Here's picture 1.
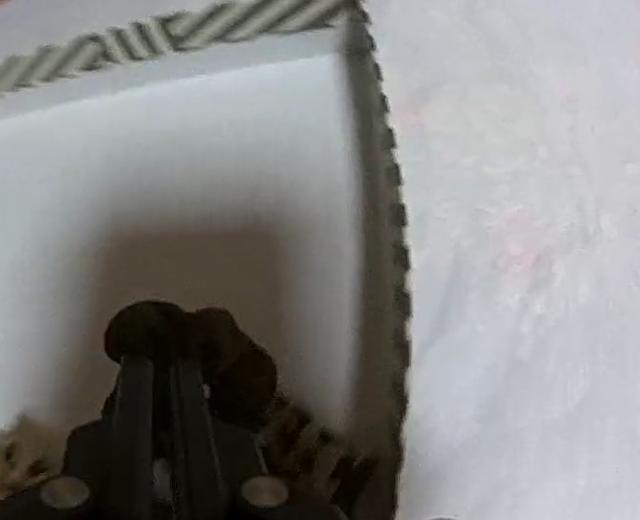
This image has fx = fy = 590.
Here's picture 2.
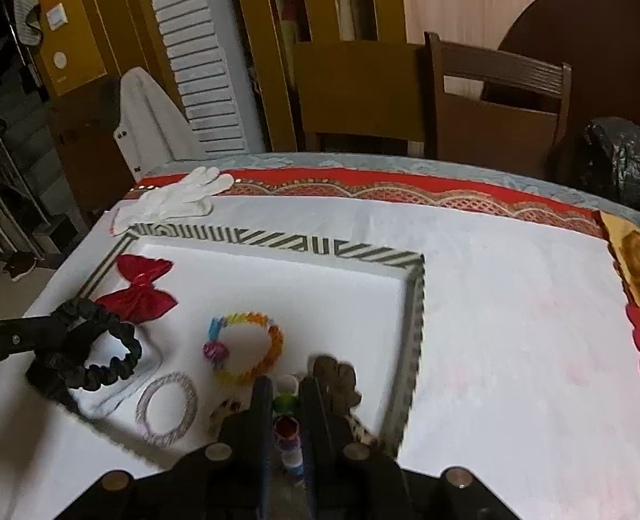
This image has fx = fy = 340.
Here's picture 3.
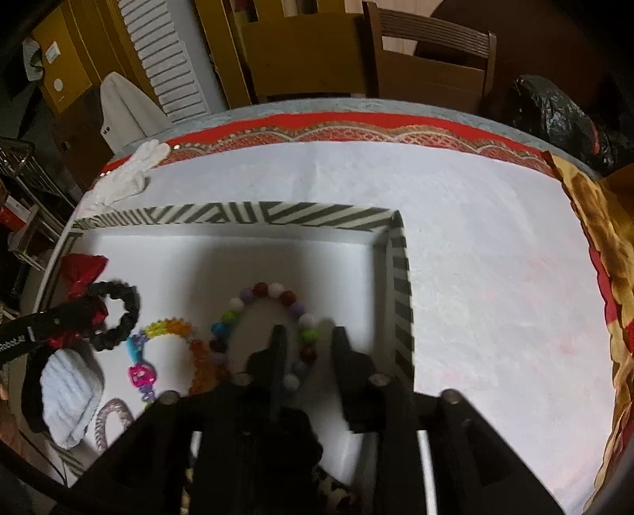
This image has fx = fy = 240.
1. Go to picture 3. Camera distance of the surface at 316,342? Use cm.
Approx. 13.1 cm.
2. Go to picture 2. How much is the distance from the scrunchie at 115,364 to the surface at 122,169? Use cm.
Approx. 95.6 cm.
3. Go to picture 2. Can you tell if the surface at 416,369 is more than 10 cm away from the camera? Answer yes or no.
Yes.
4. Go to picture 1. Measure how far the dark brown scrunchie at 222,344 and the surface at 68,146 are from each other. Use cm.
Approx. 15.0 cm.
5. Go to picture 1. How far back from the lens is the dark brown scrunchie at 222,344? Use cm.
Approx. 14.0 cm.
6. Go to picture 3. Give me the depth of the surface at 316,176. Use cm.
Approx. 19.9 cm.
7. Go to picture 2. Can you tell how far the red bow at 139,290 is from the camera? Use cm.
Approx. 29.9 cm.
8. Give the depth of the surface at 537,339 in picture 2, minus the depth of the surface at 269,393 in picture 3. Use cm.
17.8 cm.
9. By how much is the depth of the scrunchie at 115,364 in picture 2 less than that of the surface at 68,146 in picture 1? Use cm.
7.2 cm.
